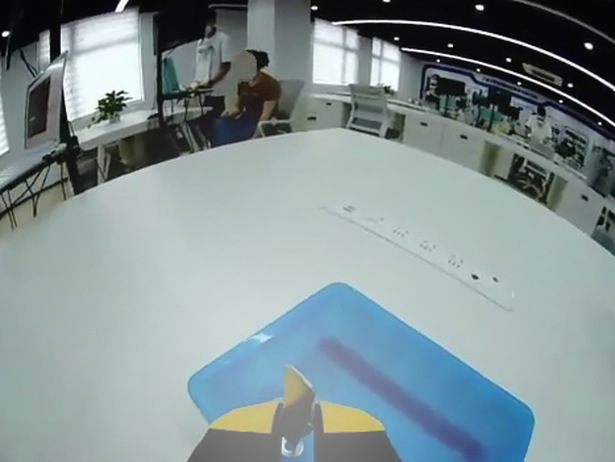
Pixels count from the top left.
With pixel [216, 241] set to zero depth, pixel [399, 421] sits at -171mm.
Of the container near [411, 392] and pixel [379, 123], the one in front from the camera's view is the container near [411, 392].
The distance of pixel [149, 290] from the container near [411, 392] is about 249mm.
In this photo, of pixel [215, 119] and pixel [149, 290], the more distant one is pixel [215, 119].
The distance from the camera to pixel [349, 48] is 4062mm.
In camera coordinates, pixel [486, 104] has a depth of 3105mm.
